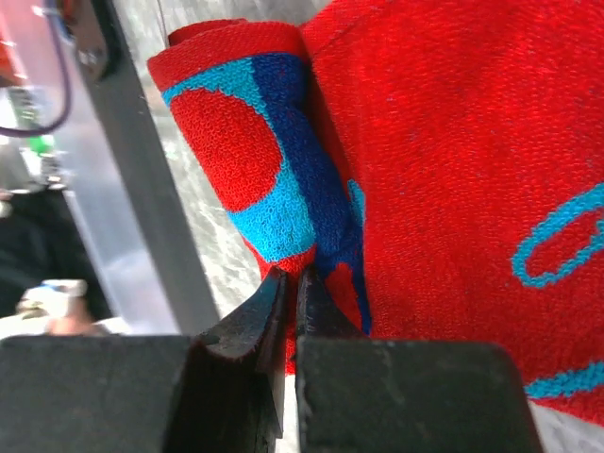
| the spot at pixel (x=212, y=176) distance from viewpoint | 124 mm. |
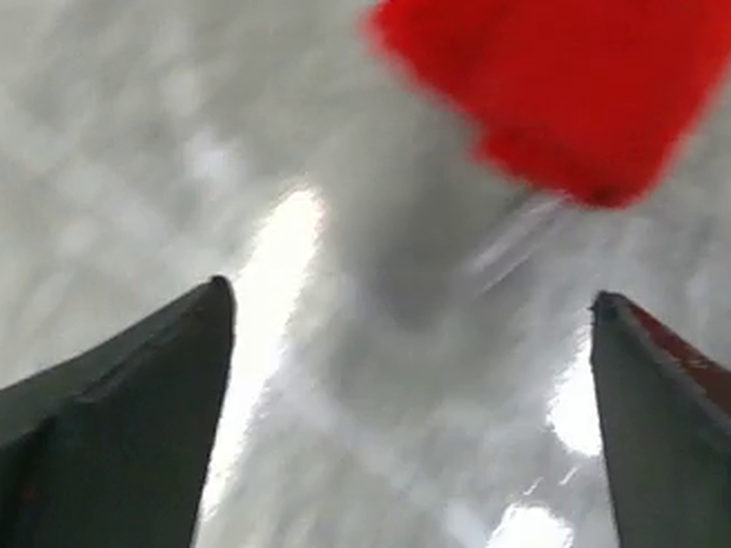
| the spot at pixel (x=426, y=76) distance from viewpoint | 242 mm. |
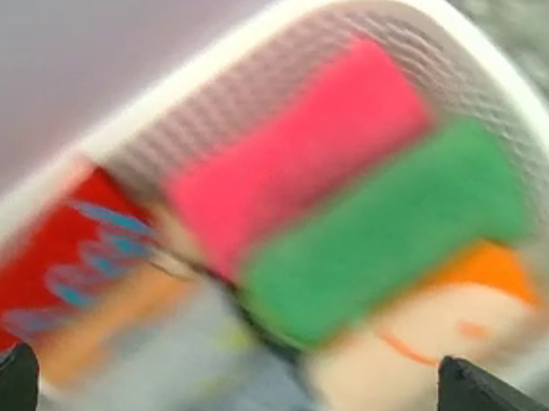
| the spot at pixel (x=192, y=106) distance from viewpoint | 417 mm. |
